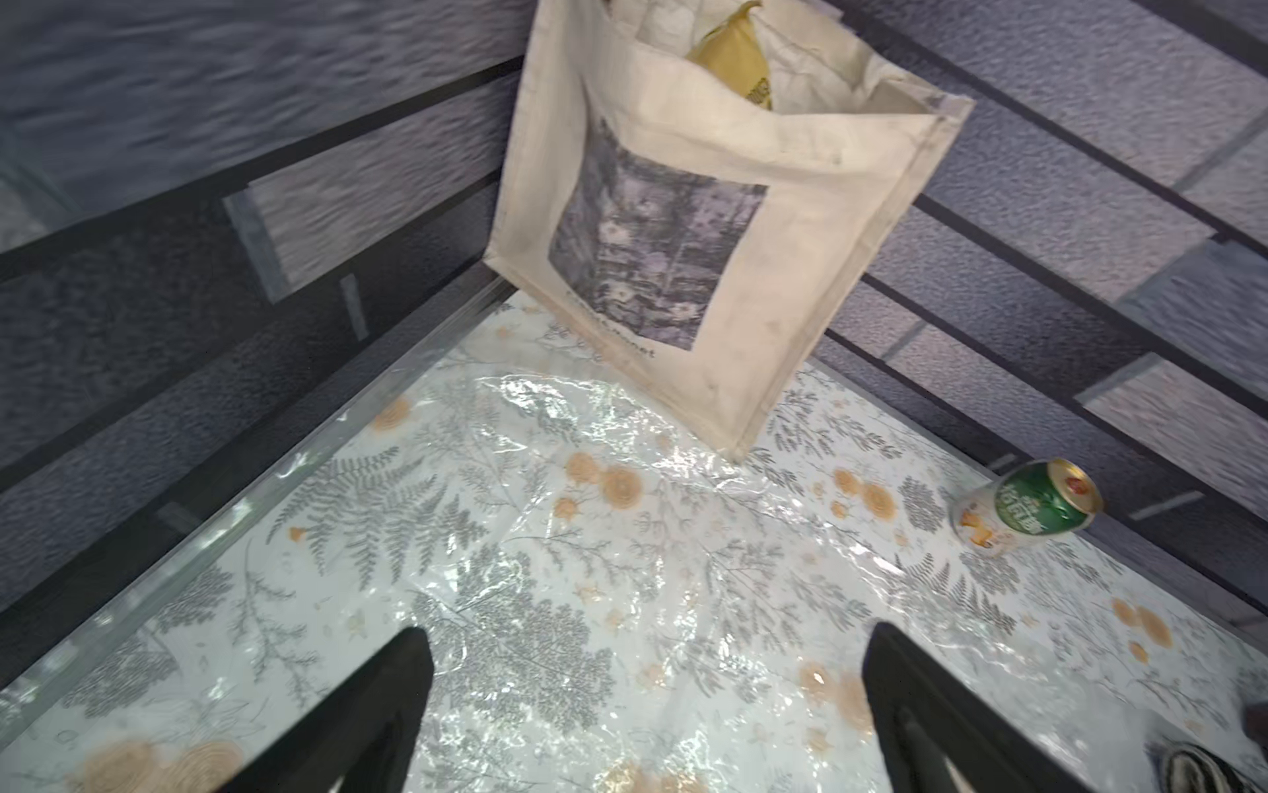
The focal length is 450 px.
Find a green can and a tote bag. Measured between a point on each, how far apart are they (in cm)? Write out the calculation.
Green can: pixel (1045, 499), depth ≈ 41.4 cm
Tote bag: pixel (693, 221), depth ≈ 30.4 cm
Offset across the image ≈ 39.6 cm
Depth offset = 41.4 − 30.4 = 11.0 cm
Total distance = √(offset across the image² + depth offset²) = √(39.6² + 11.0²) = 41.1 cm
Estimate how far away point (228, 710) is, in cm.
26.1
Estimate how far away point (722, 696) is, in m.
0.34
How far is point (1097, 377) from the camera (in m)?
0.47
